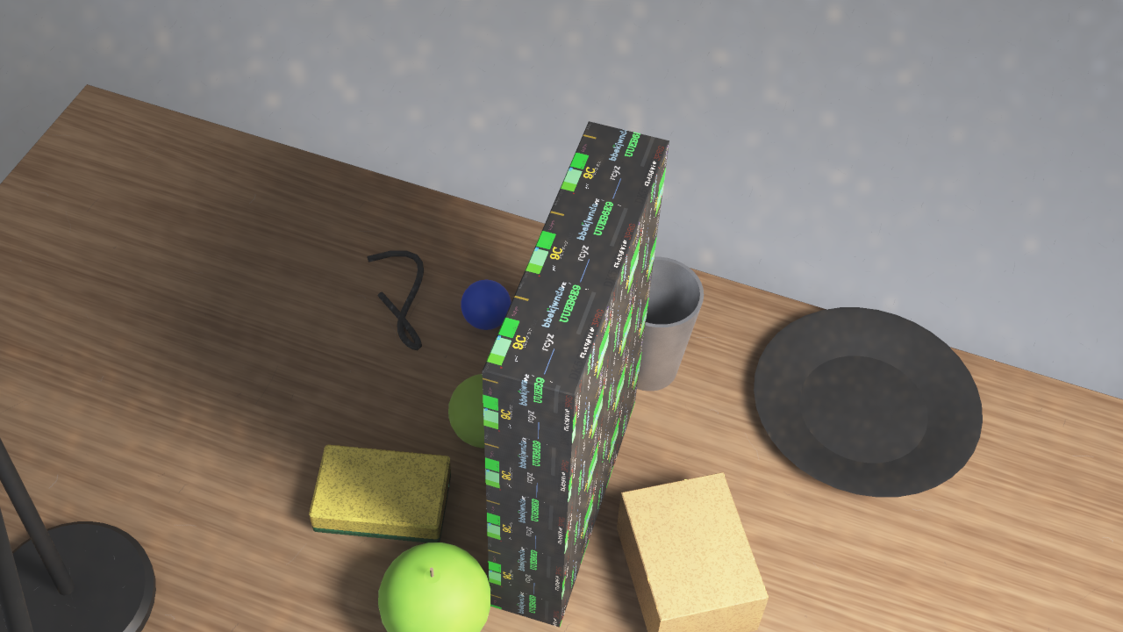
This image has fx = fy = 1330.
Can you tell how far the plate is from the camera?
A: 234 cm
B: 53 cm
C: 111 cm
-> C
How wide do my fingers need to spread to hold the sponge at <381, 493>?
A: 7 cm
B: 19 cm
C: 11 cm
-> A
How long would the sponge at <381, 493> be if I held it up to a ruler?
A: 10 cm
B: 43 cm
C: 26 cm
D: 16 cm
-> A
What's the actual width across the plate?
A: 39 cm
B: 19 cm
-> B
Estimate depth: the sponge at <381, 493>.
A: 163 cm
B: 102 cm
-> B
What distance is the box at <568, 369> from the camera at?
A: 148 cm
B: 105 cm
C: 53 cm
D: 75 cm
-> D
